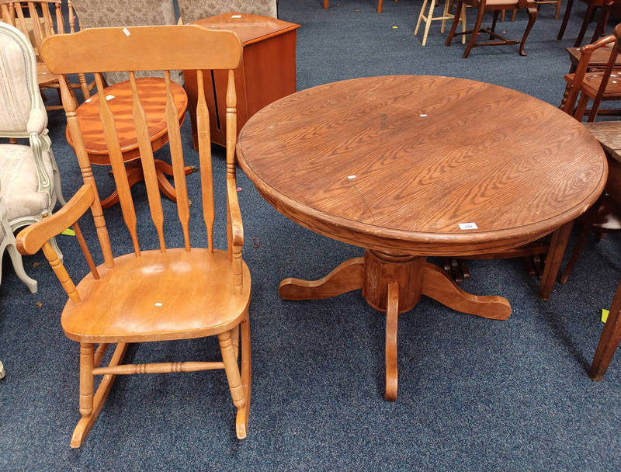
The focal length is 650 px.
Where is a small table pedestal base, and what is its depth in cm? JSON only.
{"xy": [393, 294], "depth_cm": 202.7}
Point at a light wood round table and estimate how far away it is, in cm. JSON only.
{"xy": [420, 184], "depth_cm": 161.3}
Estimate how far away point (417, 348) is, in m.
2.10
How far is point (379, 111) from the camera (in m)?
1.97
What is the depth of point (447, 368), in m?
2.03
